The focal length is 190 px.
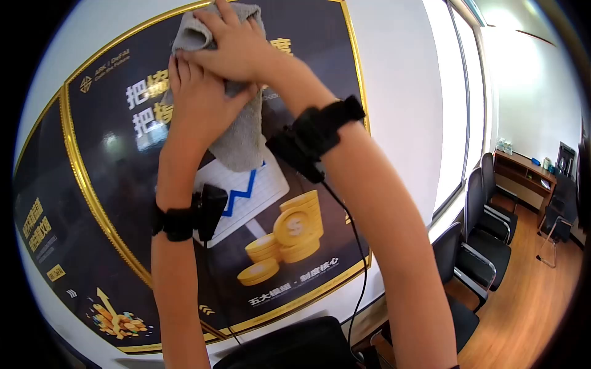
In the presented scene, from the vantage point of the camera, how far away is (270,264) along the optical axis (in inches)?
13.38

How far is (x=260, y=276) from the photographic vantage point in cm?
33.7

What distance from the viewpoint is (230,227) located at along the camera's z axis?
0.279m

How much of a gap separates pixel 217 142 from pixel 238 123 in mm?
35

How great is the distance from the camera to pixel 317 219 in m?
0.353

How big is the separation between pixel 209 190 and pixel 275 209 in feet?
0.407

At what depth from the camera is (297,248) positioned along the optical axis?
35.8cm

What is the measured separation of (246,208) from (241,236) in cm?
5.1

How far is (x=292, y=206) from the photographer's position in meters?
0.318

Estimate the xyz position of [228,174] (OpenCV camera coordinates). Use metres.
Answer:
(-0.103, -0.018, 0.252)

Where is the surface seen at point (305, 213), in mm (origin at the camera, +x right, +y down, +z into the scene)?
(7, 47, 337)

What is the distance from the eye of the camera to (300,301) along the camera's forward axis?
44.6 centimetres

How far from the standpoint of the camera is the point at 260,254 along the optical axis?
321mm

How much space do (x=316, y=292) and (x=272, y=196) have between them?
326 millimetres

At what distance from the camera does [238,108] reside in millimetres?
192

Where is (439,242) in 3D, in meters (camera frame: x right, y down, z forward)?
(0.540, 0.219, 0.575)

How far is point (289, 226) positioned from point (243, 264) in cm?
11.0
